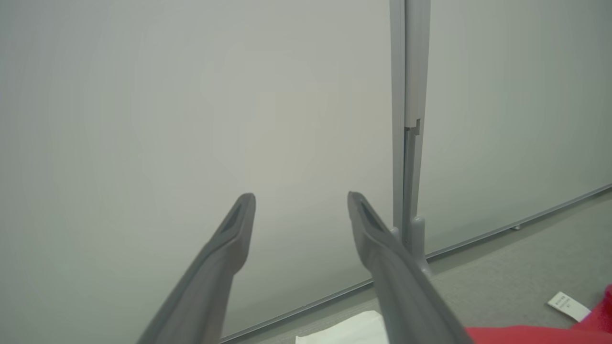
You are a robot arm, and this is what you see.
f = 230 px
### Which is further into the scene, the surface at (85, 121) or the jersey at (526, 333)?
The surface at (85, 121).

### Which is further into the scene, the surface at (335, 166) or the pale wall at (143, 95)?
The surface at (335, 166).

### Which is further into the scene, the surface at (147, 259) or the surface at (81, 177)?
The surface at (147, 259).

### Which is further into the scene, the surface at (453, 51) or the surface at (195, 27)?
The surface at (453, 51).

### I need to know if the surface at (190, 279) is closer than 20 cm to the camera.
Yes.

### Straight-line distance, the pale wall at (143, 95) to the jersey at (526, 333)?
Roughly 54.3 cm.

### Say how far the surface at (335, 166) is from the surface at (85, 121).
Roughly 39.0 cm.

